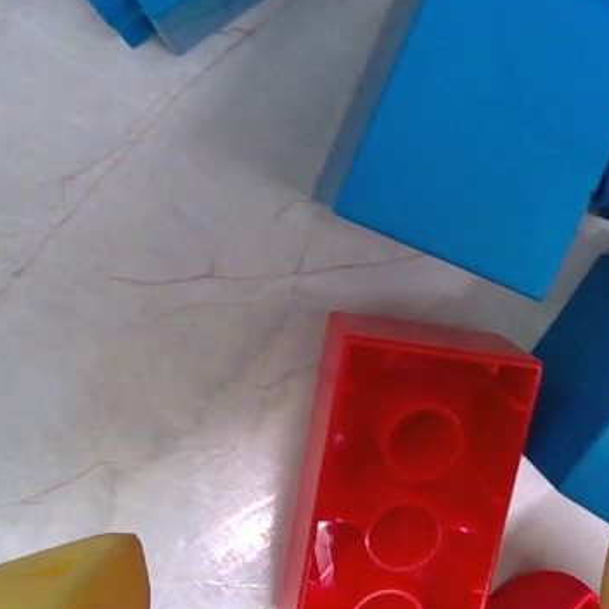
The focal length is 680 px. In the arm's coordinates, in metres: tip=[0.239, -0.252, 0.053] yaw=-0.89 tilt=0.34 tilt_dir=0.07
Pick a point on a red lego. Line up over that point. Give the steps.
Red lego: pixel (407, 512)
Where the gripper would land: (356, 520)
Offset right in the picture ≈ 0.009 m
Offset up in the picture ≈ -0.001 m
Picture right, in the arm's axes = (cos(yaw), sin(yaw)) = (cos(-0.89), sin(-0.89)) = (0.629, -0.777)
Picture up, in the arm's axes = (-sin(yaw), cos(yaw)) = (0.777, 0.629)
Move = offset right × picture right + offset up × picture up = 0.009 × (0.629, -0.777) + (-0.001) × (0.777, 0.629) = (0.005, -0.008) m
Target = tip + move = (0.239, -0.252) + (0.005, -0.008) = (0.244, -0.260) m
Distance to move = √(0.005² + (-0.008)²) = 0.009 m
Already lined up (within 0.02 m)? 0.009 < 0.02, so yes
